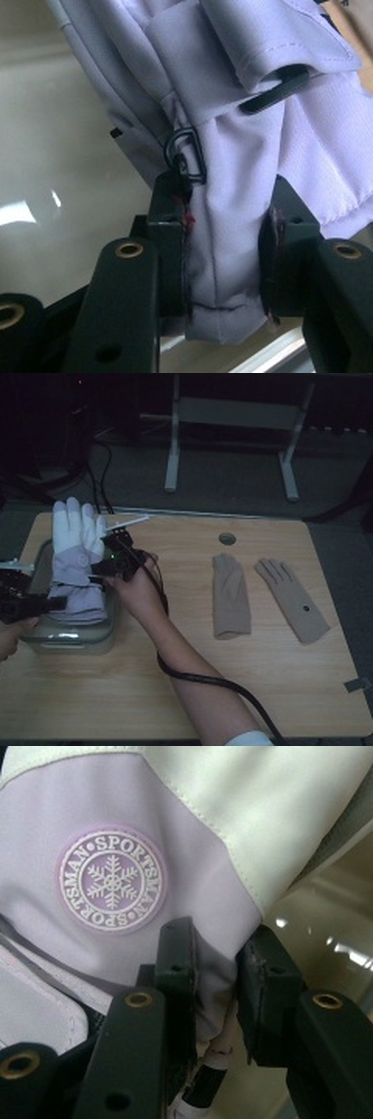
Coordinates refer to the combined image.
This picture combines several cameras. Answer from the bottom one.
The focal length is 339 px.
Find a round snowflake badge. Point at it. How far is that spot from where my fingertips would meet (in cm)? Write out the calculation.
Where the fingertips would meet: at (206, 951), depth ≈ 11.2 cm
Round snowflake badge: at (112, 879), depth ≈ 8.7 cm
Forward = object depth - fingertip depth = 8.7 - 11.2 = -2.5 cm
Right of the fingertips ≈ -2.6 cm
Down from the fingertips ≈ -2.0 cm
Distance = sqrt(forward^2 + right^2 + down^2) = sqrt((-2.5)^2 + (-2.6)^2 + (-2.0)^2) = 4.1 cm
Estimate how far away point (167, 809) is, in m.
0.085
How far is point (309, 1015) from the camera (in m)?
0.067
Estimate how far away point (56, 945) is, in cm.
9.3
